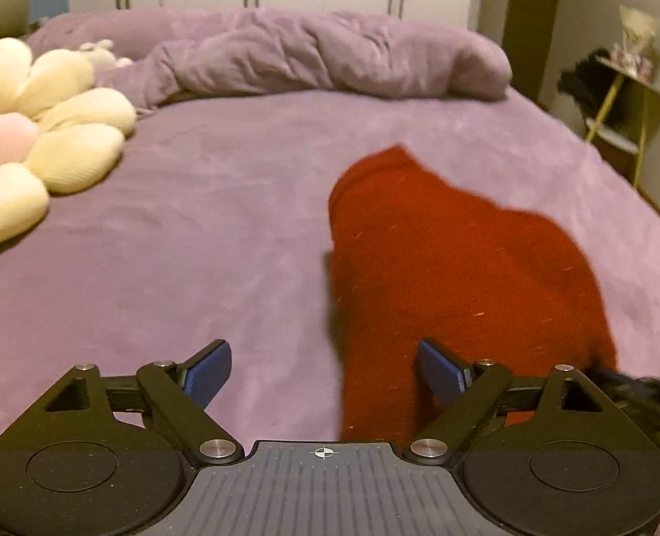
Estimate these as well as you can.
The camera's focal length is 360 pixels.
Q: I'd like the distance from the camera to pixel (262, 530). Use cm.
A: 4.2 centimetres
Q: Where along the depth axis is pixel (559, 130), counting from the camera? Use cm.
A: 69.7 centimetres
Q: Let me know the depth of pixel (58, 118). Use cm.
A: 46.9 centimetres
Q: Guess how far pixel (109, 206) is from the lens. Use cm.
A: 40.4 centimetres
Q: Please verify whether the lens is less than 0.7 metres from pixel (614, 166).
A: no
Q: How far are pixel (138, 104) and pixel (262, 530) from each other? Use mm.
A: 837 millimetres
